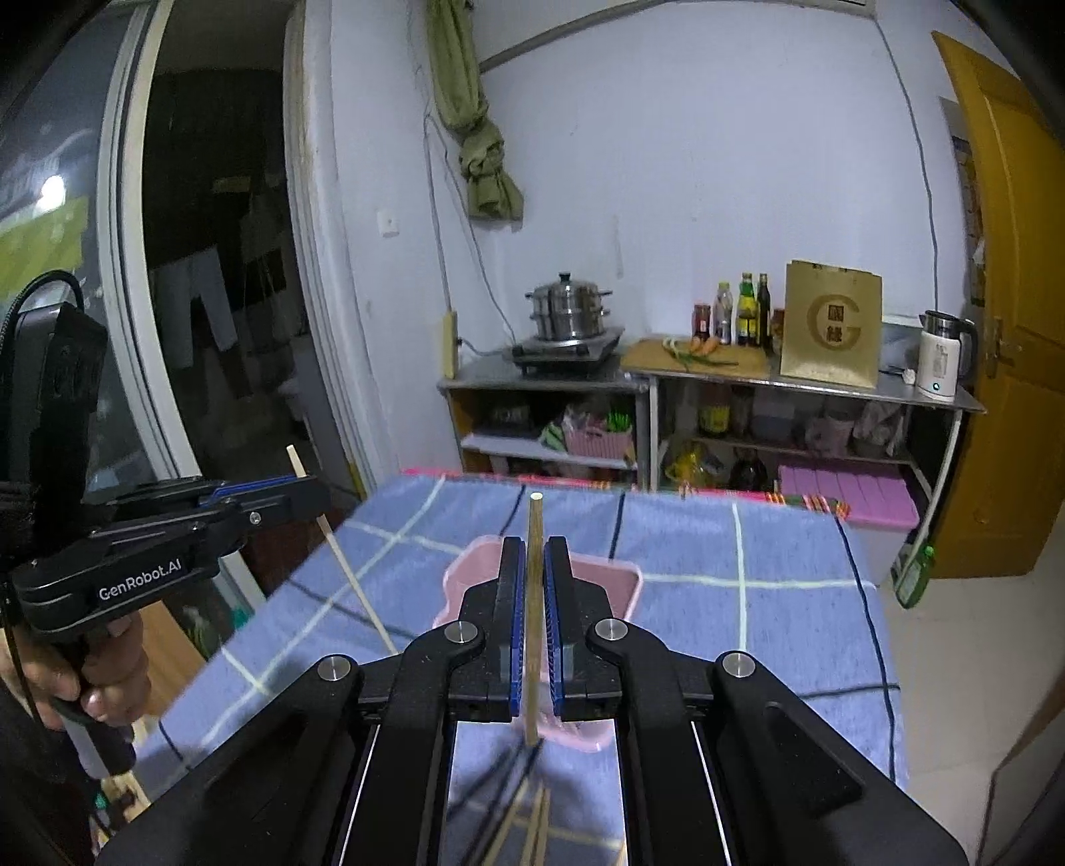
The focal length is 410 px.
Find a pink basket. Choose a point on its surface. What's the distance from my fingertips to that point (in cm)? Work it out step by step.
Where the fingertips would meet: at (533, 560), depth ≈ 12.9 cm
Pink basket: at (586, 443), depth ≈ 131.5 cm
Forward = object depth − fingertip depth = 131.5 − 12.9 = 118.6 cm
Right of the fingertips ≈ 17.9 cm
Down from the fingertips ≈ -5.0 cm
Total distance = √(forward² + right² + down²) = √(118.6² + 17.9² + (-5.0)²) = 120.0 cm
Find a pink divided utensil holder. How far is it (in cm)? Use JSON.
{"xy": [474, 566], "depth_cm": 34.3}
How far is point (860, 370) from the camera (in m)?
0.819
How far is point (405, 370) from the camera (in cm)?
130.0
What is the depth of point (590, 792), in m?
0.237
